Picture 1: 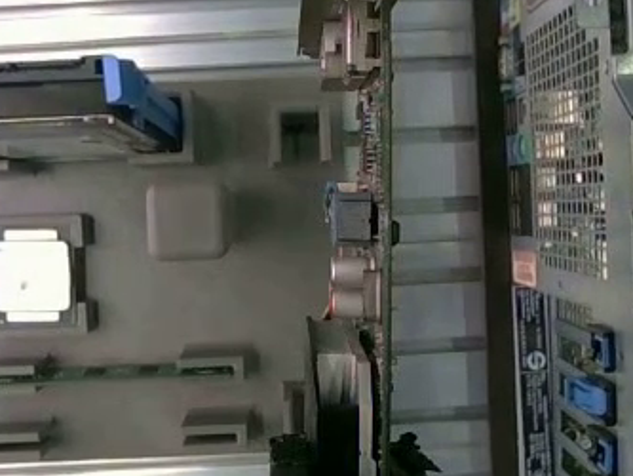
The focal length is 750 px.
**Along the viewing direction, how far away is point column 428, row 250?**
Point column 428, row 250 sits about 16.9 inches away.

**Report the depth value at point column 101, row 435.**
16.4 inches.

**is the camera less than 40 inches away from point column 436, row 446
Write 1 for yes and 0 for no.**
1

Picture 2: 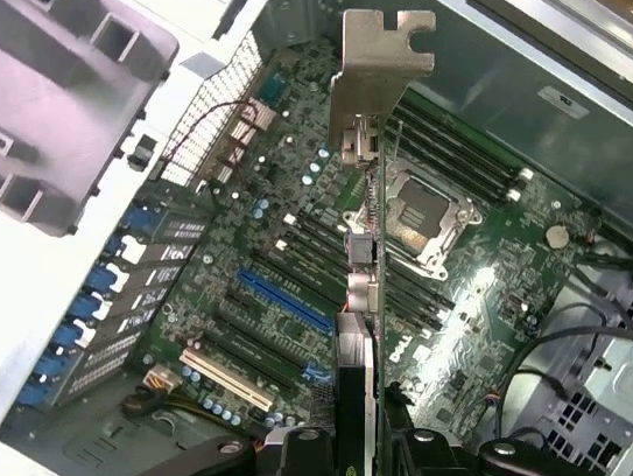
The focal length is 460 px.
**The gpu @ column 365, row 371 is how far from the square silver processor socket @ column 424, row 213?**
I get 10.6 inches.

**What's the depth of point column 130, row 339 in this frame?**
Maybe 14.5 inches.

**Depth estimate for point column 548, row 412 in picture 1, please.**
Maybe 16.2 inches.

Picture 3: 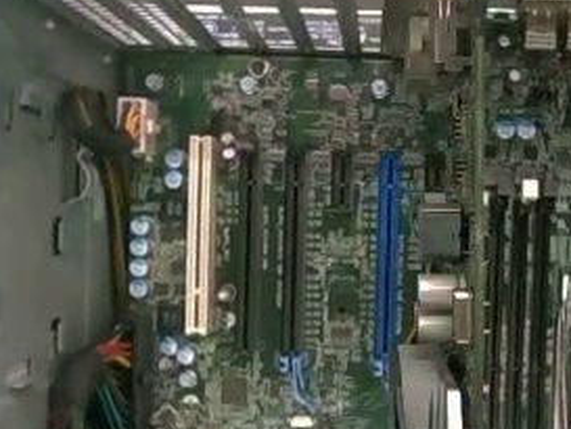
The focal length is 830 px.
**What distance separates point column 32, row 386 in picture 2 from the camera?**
10.7 inches.

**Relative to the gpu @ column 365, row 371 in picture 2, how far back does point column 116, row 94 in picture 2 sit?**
Looks like 11.0 inches.

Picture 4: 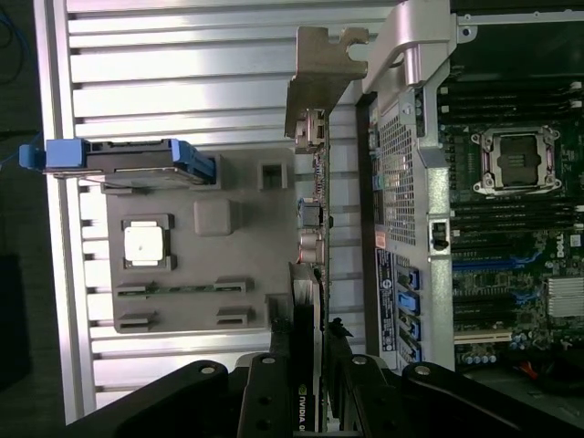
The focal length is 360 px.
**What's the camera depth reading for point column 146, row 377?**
Roughly 16.9 inches from the viewpoint.

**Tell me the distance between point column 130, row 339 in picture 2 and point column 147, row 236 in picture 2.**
Around 4.9 inches, point to point.

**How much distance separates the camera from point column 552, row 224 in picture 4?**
That's 16.0 inches.

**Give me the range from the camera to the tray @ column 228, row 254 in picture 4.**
16.5 inches, roughly.

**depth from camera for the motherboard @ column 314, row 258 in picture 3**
About 14.5 inches from the camera.

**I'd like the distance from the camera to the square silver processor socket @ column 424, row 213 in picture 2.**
Somewhere near 15.2 inches.

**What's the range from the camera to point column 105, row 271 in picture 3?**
The camera is 14.7 inches from point column 105, row 271 in picture 3.

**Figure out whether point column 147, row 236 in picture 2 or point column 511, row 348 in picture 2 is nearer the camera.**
I'd say point column 147, row 236 in picture 2.

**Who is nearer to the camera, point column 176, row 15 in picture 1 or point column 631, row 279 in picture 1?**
Point column 631, row 279 in picture 1 is nearer the lens.

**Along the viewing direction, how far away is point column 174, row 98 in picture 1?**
It's about 14.9 inches away.

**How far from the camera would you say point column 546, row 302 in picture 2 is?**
Somewhere near 15.0 inches.

